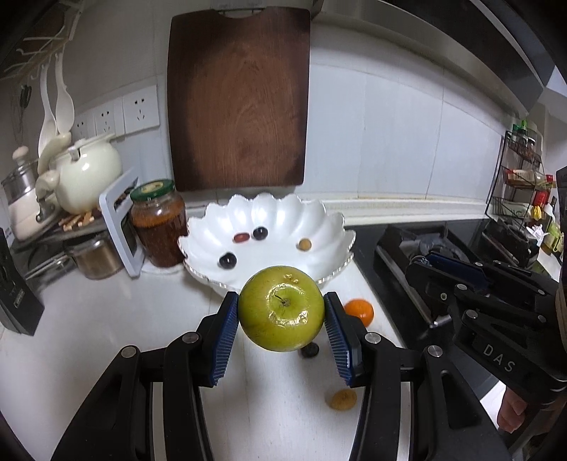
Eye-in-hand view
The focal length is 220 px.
So how far is point (x=436, y=382) from point (x=207, y=148)? Measure in m. Roughly is fine. Approx. 0.44 meters.
What's the distance from my viewpoint to point (x=230, y=143)? Measure in m. Roughly is fine. Approx. 0.38 meters.
Estimate the distance that separates point (x=422, y=139) and point (x=403, y=257). Measure in m. Roughly is fine. Approx. 0.37 meters.
Tell which is farther away: point (x=436, y=382) or point (x=147, y=190). Point (x=147, y=190).
Taking depth into account, what's the distance between point (x=340, y=155) and point (x=230, y=143)? Measure in m. Roughly is fine. Approx. 0.24 meters.
How far off is point (x=207, y=148) from whoever took this picture? Measure in m. Roughly is fine. Approx. 0.38 meters.
